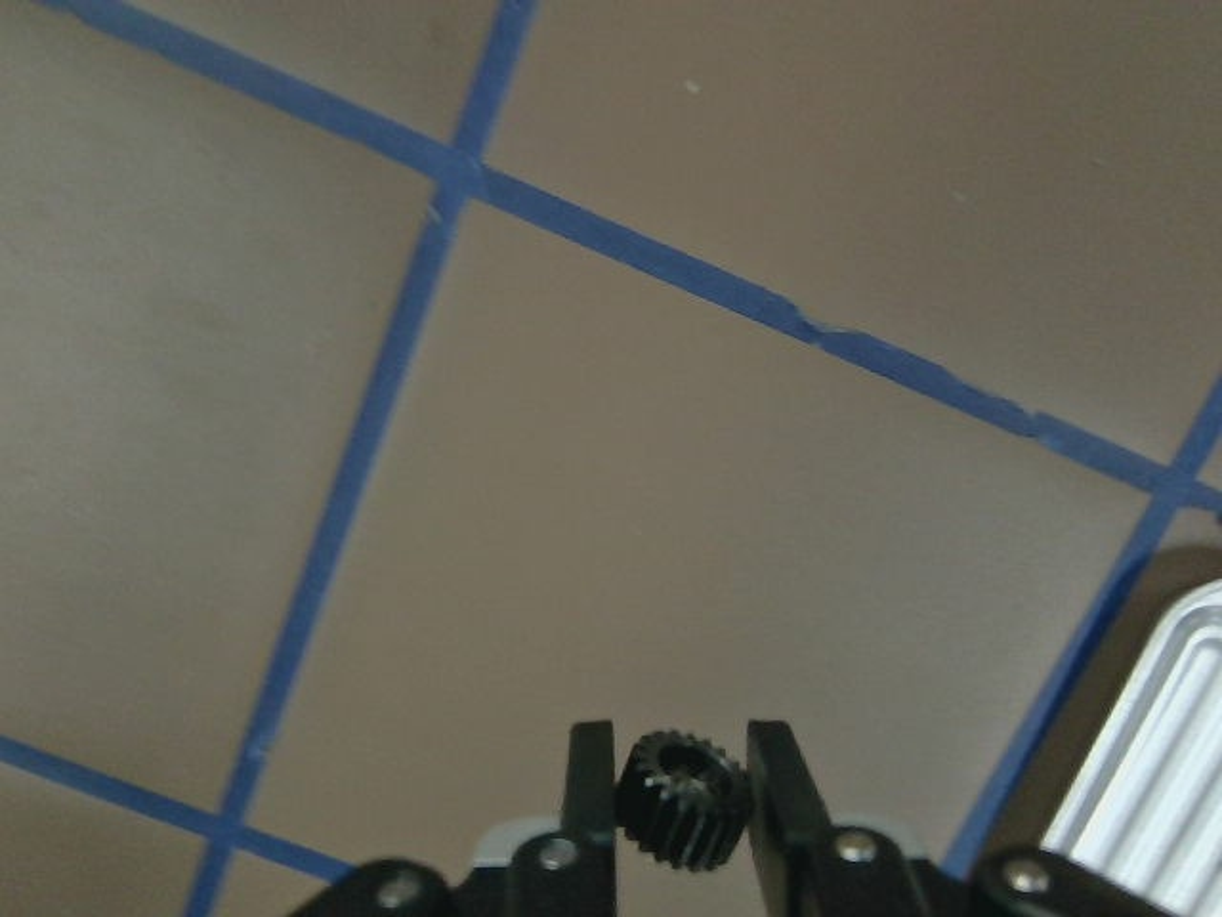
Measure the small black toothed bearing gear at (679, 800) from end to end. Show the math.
True size: about 2.1 cm
Opposite edges: (623, 772), (741, 831)
Size in pixels = sqrt((741 - 623)^2 + (831 - 772)^2) = 132 px
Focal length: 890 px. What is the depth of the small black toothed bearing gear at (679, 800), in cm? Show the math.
Distance from the camera = focal length * true size / size in pixels = 890 * 2.1 / 132 = 14.2 cm
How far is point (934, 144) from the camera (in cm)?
26.0
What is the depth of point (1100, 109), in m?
0.258
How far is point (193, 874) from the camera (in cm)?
32.0
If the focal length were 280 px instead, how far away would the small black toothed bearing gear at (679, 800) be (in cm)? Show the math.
Distance from the camera = focal length * true size / size in pixels = 280 * 2.1 / 132 = 4.5 cm
